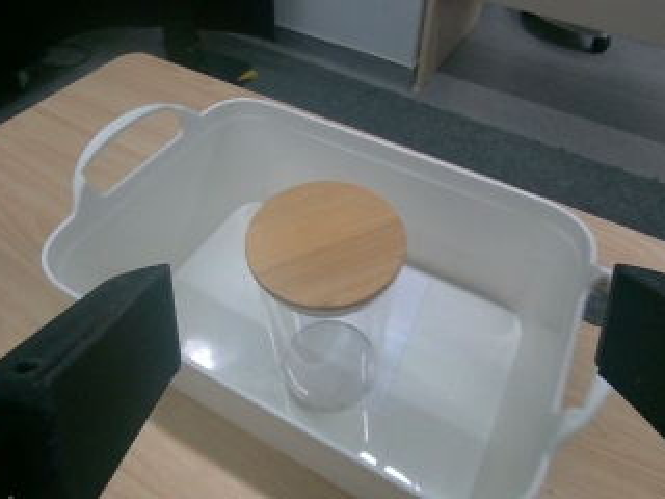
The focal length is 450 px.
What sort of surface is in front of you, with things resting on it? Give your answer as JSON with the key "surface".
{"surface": "light wood-look table"}
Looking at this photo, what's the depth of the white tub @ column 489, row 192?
Roughly 0.267 m
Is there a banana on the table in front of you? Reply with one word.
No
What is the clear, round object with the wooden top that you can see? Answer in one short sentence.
It is a clear jar with a wooden lid.
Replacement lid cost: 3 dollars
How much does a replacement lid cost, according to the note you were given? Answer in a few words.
3 dollars
